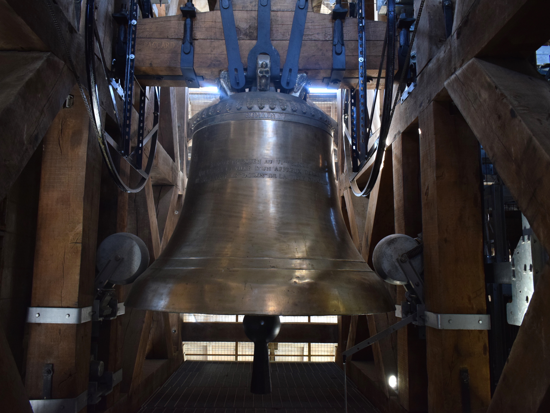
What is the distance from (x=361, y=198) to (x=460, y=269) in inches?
118

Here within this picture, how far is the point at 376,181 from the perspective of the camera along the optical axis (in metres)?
3.56

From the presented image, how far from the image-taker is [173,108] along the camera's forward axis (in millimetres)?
5266

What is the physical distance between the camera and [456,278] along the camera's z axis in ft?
8.37

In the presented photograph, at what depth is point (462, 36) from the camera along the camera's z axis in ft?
7.67

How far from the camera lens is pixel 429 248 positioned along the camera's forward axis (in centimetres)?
271

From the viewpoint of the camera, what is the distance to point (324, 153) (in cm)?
265

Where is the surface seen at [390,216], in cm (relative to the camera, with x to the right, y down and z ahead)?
(102, 9, 400)

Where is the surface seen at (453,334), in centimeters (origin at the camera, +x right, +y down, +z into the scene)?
(100, 72, 252)

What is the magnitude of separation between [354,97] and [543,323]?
2.30 meters

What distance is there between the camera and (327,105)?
31.2 feet

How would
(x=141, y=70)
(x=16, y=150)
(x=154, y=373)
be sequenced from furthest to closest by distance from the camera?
(x=154, y=373) > (x=141, y=70) > (x=16, y=150)

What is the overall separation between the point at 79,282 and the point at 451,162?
89.6 inches

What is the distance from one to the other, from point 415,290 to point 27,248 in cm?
257

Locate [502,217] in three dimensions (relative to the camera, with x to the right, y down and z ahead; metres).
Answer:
(2.32, 0.11, 4.61)

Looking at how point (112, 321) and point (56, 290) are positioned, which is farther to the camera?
point (112, 321)

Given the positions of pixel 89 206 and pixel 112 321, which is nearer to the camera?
pixel 89 206

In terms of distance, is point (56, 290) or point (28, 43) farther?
point (56, 290)

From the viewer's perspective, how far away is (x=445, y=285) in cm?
255

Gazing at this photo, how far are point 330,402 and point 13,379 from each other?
8.80ft

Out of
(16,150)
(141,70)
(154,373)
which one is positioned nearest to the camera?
(16,150)

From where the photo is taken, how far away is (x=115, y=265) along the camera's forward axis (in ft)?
9.20

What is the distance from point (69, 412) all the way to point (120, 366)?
0.85 meters
